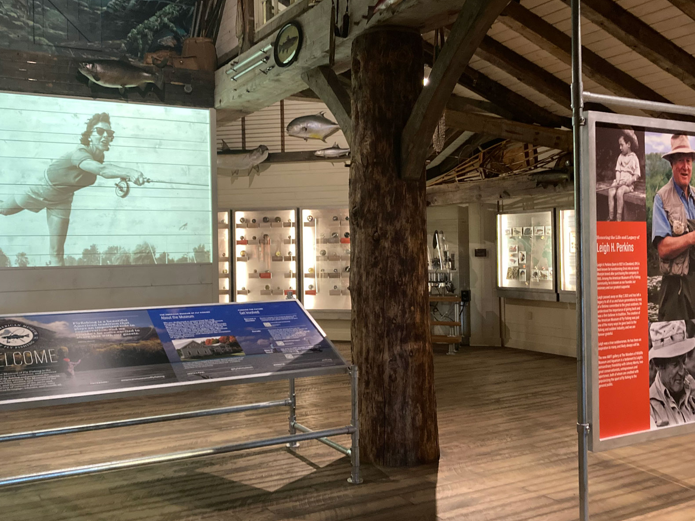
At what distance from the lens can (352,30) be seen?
467cm

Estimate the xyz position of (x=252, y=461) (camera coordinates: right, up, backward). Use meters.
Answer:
(-0.70, -1.47, -4.71)

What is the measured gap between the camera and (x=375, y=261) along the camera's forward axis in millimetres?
4427

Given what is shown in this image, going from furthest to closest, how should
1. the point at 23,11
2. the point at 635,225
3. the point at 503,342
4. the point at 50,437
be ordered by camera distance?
the point at 503,342, the point at 23,11, the point at 50,437, the point at 635,225

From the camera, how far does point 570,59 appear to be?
19.5ft

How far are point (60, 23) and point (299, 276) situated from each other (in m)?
5.10

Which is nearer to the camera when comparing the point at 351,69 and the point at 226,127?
the point at 351,69

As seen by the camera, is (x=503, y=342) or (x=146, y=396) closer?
(x=146, y=396)

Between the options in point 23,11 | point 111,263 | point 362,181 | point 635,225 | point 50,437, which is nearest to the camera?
point 635,225

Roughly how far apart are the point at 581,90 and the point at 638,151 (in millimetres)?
508

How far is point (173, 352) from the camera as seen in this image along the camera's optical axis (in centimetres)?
381

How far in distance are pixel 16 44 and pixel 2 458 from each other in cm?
656

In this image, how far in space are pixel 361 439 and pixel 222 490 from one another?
105cm

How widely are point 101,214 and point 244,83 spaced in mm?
2080

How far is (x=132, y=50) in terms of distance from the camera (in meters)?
8.86

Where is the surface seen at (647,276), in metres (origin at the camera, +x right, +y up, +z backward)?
(1.55, -0.08, -3.40)

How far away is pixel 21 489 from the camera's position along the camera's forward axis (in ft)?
13.6

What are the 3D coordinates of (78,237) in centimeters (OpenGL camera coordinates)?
(-284, 25, -664)

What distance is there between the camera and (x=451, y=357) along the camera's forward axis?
939 centimetres

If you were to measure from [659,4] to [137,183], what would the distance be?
205 inches

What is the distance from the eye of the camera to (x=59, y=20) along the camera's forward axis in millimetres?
8583

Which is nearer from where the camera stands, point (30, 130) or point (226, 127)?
point (30, 130)

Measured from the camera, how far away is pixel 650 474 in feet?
14.5
